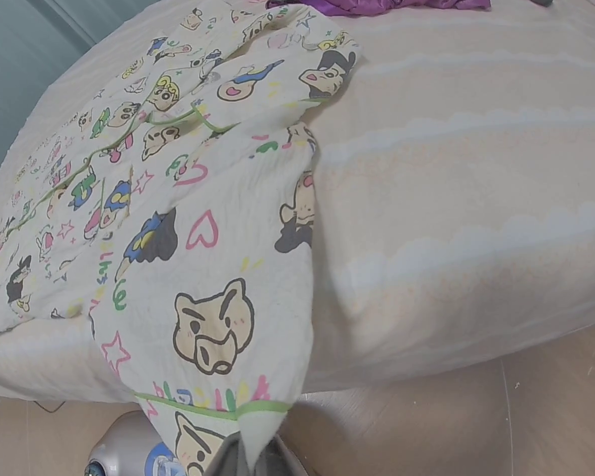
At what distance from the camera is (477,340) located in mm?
135

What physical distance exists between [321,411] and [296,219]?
1.545 feet

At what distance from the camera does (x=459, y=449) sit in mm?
351

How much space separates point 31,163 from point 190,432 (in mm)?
623

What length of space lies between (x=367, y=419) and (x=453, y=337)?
16.01 inches

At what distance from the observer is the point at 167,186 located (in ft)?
0.499

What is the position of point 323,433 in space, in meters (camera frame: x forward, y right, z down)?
(0.415, 0.066, 0.366)

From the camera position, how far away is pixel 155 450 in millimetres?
232

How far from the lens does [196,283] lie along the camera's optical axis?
0.113m

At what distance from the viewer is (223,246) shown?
118mm

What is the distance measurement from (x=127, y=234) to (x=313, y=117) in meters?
0.152

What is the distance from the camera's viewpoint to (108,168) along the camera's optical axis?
0.221 metres

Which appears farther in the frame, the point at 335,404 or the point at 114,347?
the point at 335,404

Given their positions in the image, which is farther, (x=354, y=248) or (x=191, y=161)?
(x=191, y=161)

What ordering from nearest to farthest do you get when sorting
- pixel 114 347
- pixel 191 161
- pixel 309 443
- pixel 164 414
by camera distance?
pixel 164 414, pixel 114 347, pixel 191 161, pixel 309 443

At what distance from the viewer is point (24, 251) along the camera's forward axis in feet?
0.712

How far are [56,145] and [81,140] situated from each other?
0.444ft

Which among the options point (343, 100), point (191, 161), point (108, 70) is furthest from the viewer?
point (108, 70)

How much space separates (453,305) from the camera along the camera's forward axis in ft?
0.401

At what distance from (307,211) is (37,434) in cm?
127.5

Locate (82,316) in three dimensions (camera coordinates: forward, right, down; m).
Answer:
(0.150, -0.163, 0.053)

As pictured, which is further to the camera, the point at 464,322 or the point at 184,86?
the point at 184,86

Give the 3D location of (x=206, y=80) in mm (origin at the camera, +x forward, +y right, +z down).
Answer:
(252, -87, -170)
